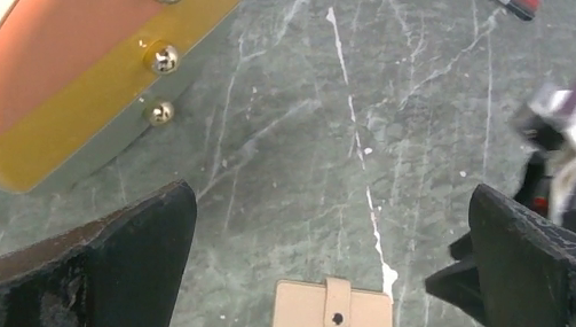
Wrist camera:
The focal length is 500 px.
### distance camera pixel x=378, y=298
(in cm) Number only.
43.7

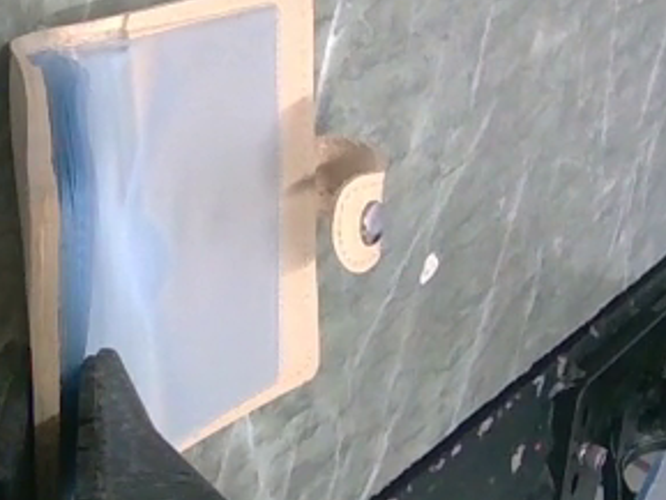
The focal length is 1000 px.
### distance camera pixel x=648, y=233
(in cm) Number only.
47.5

